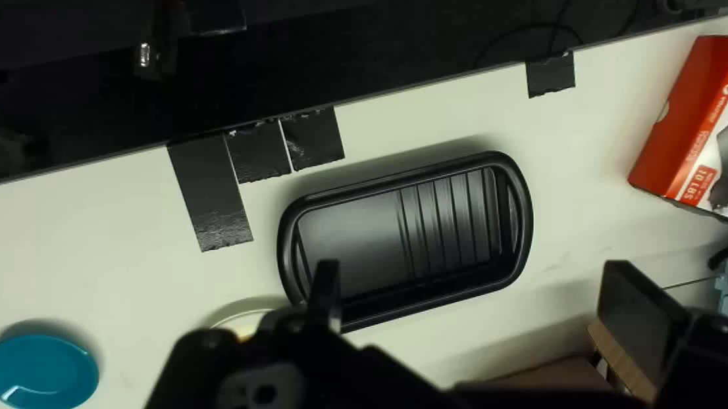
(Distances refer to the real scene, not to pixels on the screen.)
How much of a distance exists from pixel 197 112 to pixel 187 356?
102.1 cm

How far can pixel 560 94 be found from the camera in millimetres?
473

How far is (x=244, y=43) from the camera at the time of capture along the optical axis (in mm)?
1015

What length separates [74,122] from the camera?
1.01 m

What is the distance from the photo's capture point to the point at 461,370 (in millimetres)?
576

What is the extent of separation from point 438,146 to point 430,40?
69.1cm

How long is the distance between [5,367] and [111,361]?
91 millimetres

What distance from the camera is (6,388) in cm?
47.4

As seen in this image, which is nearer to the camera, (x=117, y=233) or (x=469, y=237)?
(x=117, y=233)

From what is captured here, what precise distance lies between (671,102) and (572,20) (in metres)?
0.73

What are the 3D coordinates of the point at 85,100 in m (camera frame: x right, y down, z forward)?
(-0.564, -0.211, 1.000)

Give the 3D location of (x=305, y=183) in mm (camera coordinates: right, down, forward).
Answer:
(-55, -19, 459)

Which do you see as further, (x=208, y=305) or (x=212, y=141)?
(x=208, y=305)

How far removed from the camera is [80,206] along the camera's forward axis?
430 millimetres

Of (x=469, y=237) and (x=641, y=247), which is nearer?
(x=469, y=237)

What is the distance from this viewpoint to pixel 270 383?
114mm

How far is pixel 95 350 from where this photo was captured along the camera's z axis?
0.48 m

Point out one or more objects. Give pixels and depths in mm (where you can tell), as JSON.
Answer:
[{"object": "black ridged tray", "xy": [405, 235], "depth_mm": 489}, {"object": "red-and-white box", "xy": [707, 135], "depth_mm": 453}, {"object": "plate", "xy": [231, 321]}]
